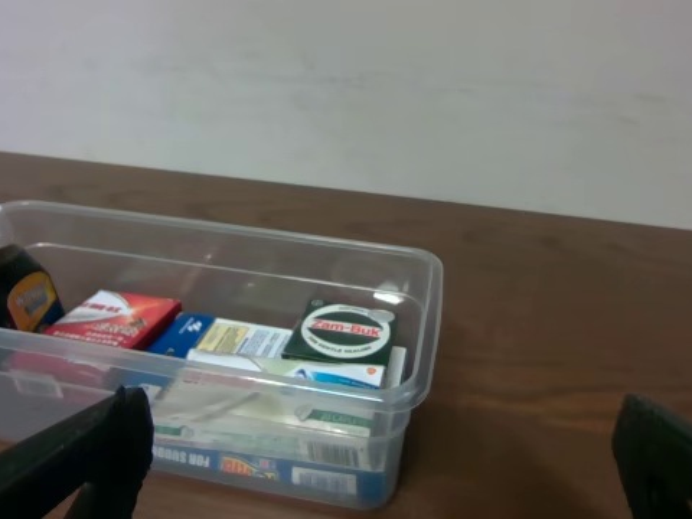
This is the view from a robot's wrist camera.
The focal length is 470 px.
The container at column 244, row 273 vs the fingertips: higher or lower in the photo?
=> higher
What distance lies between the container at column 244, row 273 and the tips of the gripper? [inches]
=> 10.6 inches
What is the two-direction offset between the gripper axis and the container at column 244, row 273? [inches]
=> 4.0 inches to the left, 3.2 inches down
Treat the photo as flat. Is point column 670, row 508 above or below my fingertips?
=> below
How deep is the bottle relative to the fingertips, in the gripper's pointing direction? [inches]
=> 7.6 inches
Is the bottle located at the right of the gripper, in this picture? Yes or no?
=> no
